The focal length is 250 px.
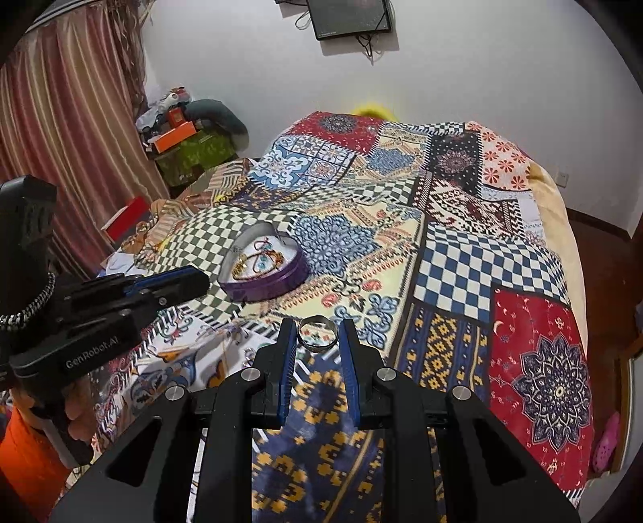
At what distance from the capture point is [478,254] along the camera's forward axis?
22.9cm

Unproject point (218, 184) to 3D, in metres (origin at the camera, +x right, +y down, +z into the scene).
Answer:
(-0.435, -0.377, 1.037)

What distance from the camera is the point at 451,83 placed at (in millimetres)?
842

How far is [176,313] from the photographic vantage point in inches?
10.76

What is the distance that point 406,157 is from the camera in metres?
0.548

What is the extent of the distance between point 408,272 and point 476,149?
50.0cm

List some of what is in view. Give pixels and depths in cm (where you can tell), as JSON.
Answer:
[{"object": "patchwork quilt", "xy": [461, 257], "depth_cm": 22.8}, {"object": "smooth silver metal band", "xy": [317, 334]}]

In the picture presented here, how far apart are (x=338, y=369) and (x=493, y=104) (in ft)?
4.652

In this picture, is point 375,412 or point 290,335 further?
point 290,335

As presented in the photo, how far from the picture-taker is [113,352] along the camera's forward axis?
0.079 m

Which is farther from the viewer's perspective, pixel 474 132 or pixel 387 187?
pixel 474 132

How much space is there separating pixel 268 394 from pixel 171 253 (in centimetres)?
36.7

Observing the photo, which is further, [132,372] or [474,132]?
[474,132]

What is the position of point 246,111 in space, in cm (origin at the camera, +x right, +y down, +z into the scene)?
(-45.5, -105.4, 141.0)

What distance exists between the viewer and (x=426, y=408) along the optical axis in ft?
0.203

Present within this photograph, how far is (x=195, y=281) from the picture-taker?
15.0 centimetres

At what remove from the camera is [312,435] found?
13.3 cm

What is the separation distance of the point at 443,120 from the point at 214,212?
1.259 meters
